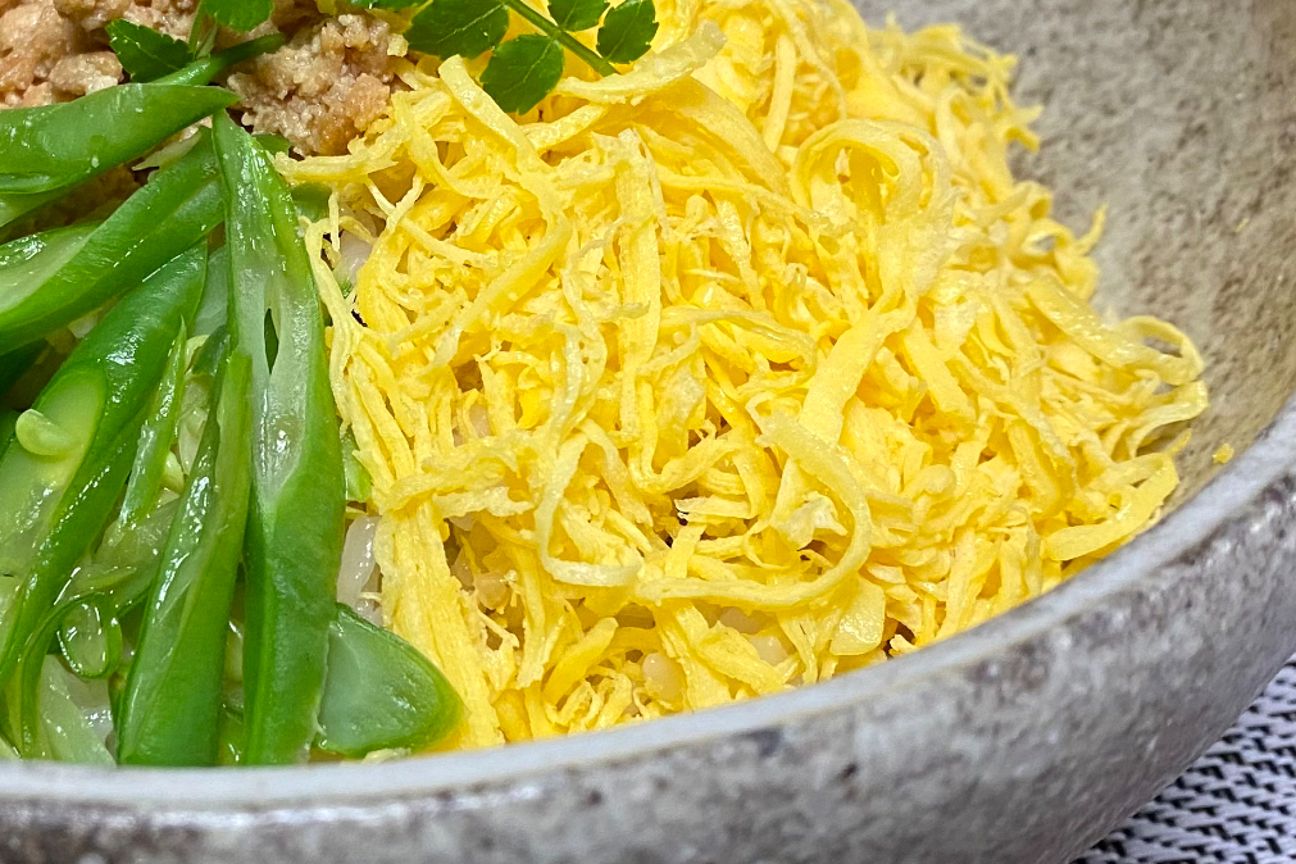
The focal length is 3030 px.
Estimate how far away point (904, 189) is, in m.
0.253
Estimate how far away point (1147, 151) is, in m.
0.267
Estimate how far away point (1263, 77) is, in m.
0.256
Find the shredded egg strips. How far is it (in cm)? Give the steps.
Location: (719, 345)
Edges: (322, 268), (1194, 415)
Size in the image = sqrt((1194 - 322)**2 + (415 - 268)**2) = 884 px
True size ~ 7.0 cm
Depth = focal length * true size / size in the image = 3030 * 7.0 / 884 = 24.0 cm
